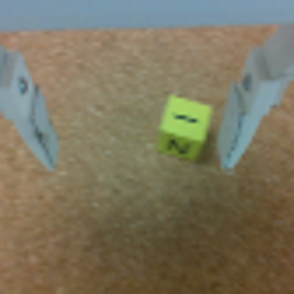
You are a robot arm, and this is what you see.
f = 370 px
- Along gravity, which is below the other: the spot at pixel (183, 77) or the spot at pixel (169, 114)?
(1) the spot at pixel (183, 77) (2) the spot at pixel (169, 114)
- 1
